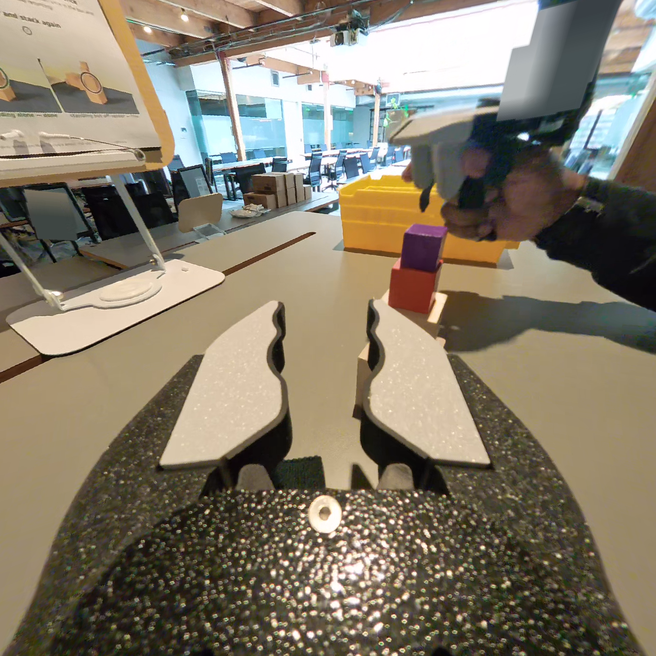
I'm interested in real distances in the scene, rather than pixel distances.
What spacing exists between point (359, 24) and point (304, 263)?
6462 millimetres

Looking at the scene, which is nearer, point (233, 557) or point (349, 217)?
point (233, 557)

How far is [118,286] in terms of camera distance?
1.267 ft

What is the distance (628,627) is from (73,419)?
0.35 meters

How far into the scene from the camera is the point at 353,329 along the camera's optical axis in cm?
30.7

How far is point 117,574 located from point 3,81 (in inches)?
18.67

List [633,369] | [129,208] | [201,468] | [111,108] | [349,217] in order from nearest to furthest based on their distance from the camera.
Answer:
1. [201,468]
2. [633,369]
3. [111,108]
4. [129,208]
5. [349,217]

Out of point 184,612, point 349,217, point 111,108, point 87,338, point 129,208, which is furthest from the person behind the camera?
point 349,217

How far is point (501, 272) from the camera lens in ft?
1.38

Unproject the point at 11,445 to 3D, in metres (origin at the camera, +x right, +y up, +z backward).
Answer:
(-0.228, -0.085, -0.199)

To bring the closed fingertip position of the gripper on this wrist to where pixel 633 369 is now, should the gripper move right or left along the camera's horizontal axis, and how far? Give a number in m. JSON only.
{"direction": "right", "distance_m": 0.273}

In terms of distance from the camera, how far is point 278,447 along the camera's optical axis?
0.07m

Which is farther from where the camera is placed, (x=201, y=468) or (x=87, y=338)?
(x=87, y=338)

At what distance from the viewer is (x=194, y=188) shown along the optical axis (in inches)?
92.90

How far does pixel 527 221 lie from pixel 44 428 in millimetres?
448

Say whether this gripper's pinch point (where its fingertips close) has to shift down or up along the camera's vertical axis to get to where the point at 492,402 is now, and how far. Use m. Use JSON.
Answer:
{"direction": "down", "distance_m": 0.031}

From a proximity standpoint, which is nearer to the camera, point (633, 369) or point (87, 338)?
point (633, 369)

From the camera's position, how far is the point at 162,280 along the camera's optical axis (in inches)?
16.34

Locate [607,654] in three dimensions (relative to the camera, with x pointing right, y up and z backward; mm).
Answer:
(40, -46, -39)

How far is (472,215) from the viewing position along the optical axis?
0.27 metres

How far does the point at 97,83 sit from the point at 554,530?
547 millimetres

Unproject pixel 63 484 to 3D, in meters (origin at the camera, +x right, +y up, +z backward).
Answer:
(-0.168, -0.100, -0.175)

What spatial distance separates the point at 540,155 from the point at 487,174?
0.169 feet

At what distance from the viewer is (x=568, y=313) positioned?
323 millimetres

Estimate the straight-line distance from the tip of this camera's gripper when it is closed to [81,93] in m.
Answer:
0.44

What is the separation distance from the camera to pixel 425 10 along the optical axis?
4.33 meters

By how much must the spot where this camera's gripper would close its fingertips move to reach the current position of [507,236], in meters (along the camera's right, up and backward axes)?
(0.186, 0.085, -0.141)
